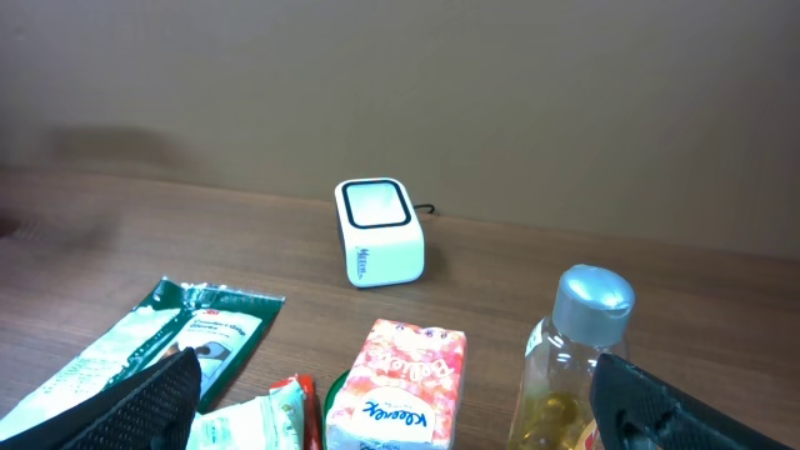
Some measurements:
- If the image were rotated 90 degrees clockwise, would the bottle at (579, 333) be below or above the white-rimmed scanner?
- Below.
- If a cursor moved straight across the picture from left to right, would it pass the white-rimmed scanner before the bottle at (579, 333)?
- Yes.
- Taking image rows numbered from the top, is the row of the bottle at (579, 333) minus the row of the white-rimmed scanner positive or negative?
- Positive.
